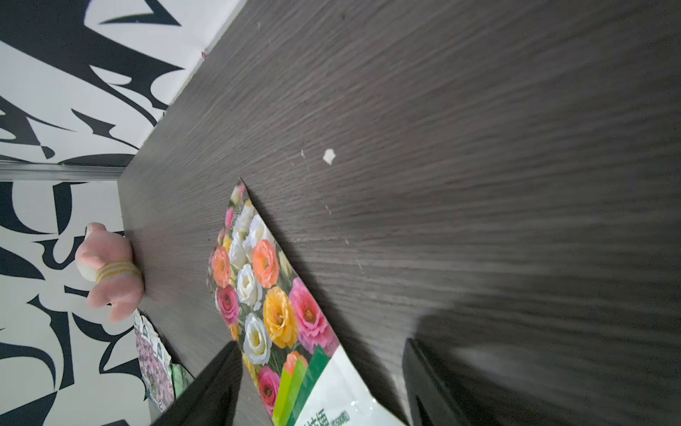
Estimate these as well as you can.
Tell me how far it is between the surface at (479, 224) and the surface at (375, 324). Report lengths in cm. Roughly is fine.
Roughly 6 cm in a straight line.

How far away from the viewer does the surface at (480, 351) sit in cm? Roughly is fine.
Roughly 8 cm from the viewpoint.

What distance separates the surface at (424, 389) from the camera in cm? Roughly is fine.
8 cm or so.

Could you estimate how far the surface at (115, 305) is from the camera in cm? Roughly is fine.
That's 45 cm.

